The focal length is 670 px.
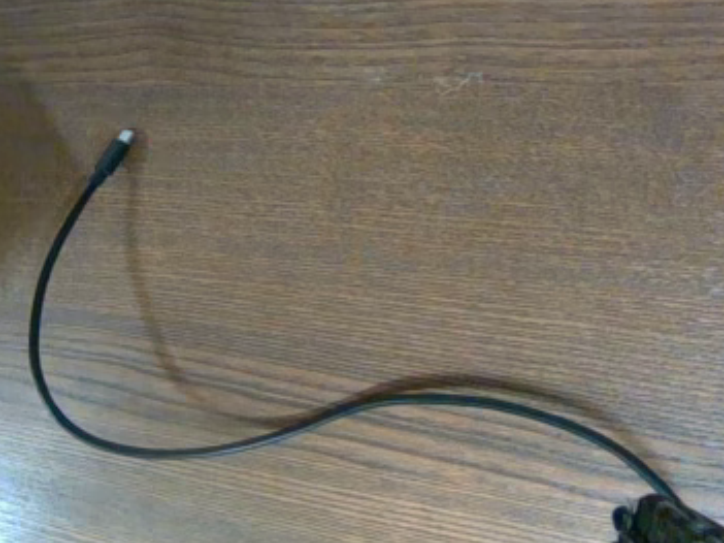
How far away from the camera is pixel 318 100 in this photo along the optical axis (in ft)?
1.012

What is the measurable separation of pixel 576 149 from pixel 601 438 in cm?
11.8

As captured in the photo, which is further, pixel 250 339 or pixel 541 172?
pixel 250 339

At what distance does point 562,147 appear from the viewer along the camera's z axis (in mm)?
284

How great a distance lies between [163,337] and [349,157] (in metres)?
0.124

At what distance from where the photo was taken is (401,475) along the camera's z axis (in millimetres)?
293

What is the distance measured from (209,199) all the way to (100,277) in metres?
0.071

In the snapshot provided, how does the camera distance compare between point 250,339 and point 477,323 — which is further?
point 250,339

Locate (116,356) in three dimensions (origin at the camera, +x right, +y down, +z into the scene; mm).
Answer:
(-123, 42, 326)

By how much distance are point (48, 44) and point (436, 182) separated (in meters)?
0.220

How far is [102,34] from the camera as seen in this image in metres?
0.336

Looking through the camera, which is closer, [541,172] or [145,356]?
[541,172]

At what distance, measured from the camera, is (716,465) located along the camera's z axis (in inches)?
10.51

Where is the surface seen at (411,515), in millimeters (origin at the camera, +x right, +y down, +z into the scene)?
(21, 105, 291)

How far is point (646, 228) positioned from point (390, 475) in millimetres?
148

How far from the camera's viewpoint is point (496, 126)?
290mm

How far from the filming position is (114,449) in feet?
1.059

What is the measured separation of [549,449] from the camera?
0.280 metres

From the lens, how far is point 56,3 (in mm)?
343

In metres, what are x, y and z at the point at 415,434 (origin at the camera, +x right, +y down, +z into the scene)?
(0.023, 0.071, 0.292)
